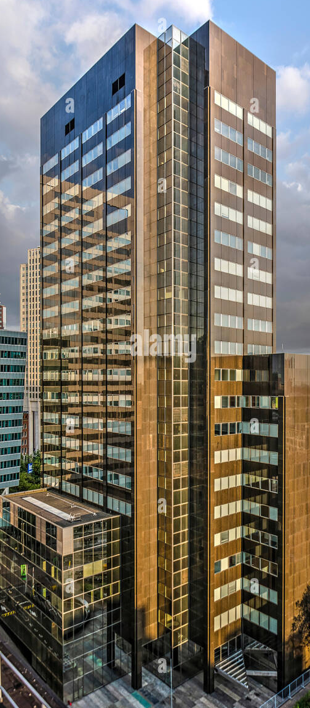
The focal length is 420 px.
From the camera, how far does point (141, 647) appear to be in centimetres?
3517

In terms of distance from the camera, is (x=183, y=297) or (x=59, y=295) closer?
(x=183, y=297)

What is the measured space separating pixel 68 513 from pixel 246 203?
34.9 meters

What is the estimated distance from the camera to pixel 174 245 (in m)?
37.2

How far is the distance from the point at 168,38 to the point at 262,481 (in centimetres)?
4011

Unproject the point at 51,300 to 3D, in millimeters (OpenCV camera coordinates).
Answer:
(-12451, -6364, 51152)

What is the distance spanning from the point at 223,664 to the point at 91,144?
2038 inches

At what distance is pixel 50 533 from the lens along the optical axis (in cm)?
3612

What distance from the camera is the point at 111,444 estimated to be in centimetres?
3933

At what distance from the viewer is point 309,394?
38357mm

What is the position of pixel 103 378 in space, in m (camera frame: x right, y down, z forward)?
(-5.02, 2.43, 40.91)

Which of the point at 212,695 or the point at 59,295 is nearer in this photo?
the point at 212,695

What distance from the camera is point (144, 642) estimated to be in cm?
3561

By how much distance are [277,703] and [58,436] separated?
32.4m

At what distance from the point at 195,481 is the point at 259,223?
2690 centimetres

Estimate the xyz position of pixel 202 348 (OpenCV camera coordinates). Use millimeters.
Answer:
(4298, -429, 37586)

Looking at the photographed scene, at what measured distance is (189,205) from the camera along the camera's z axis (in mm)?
38590

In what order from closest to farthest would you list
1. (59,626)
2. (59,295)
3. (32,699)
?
(32,699), (59,626), (59,295)

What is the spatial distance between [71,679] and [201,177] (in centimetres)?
4468

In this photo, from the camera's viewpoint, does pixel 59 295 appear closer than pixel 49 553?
No

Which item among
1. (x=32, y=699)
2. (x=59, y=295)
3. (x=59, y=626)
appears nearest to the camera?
(x=32, y=699)

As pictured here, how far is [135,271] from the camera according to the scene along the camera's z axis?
37.4 meters

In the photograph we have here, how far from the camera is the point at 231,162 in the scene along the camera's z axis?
40595 mm
